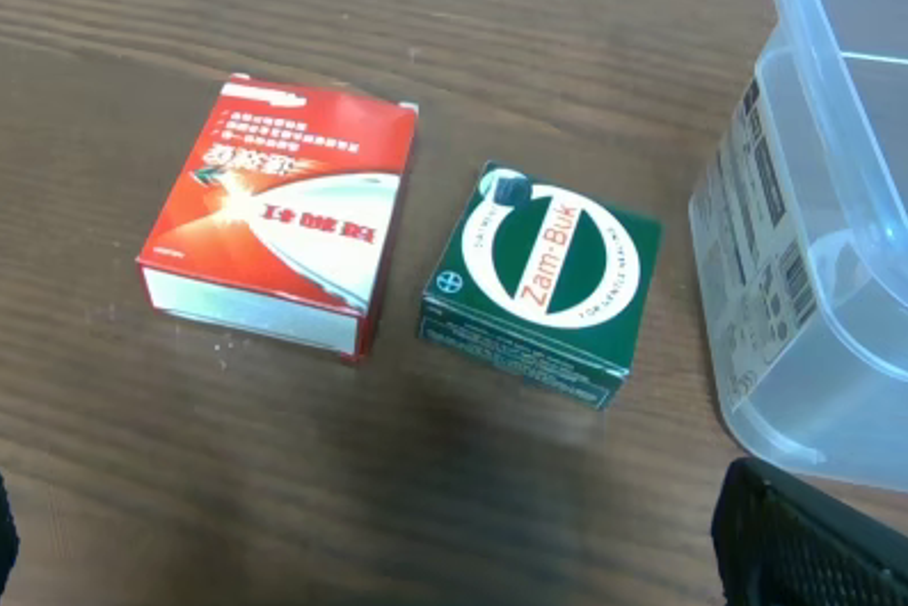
Input: If the container at (881,200) were knocked straight sideways toward the farther of the photo's left and right edges, which edge would it head for, right or left?
[1] right
[2] left
Output: 2
Input: Sliding the camera sideways to get the red box at (261,261) out of the shot quickest, which way should it move, left or right?
[1] left
[2] right
Output: 2
